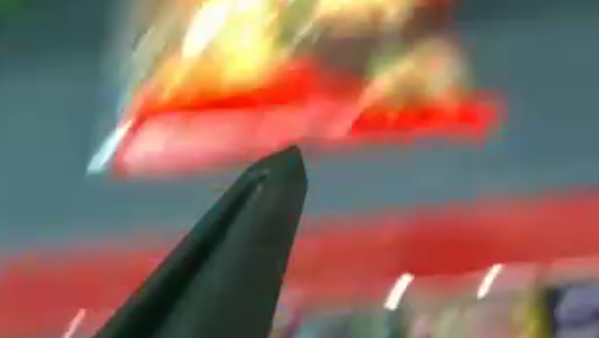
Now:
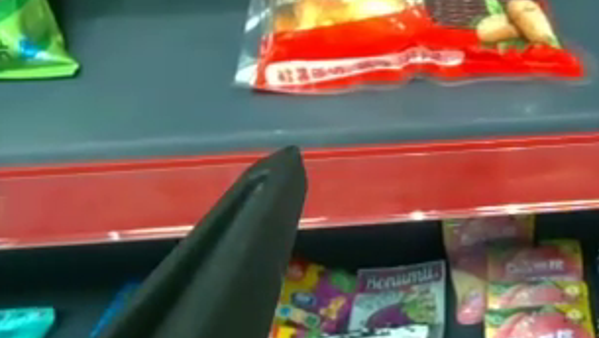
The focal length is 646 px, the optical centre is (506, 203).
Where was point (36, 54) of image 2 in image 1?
out of view
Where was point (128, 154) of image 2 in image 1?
out of view
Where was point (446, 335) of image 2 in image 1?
out of view
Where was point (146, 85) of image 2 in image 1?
out of view
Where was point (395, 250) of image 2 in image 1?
hidden
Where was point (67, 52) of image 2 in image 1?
out of view
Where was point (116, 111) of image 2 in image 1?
out of view
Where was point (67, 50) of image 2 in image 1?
out of view
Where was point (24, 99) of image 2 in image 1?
out of view
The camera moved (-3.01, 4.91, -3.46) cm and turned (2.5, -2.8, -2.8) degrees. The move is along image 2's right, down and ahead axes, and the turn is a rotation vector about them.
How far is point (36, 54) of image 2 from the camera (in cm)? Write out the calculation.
Same point in image 1: out of view, so can't triangulate
Estimated depth ≈ 34.8 cm
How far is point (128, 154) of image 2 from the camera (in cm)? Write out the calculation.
Same point in image 1: out of view, so can't triangulate
Estimated depth ≈ 30.9 cm
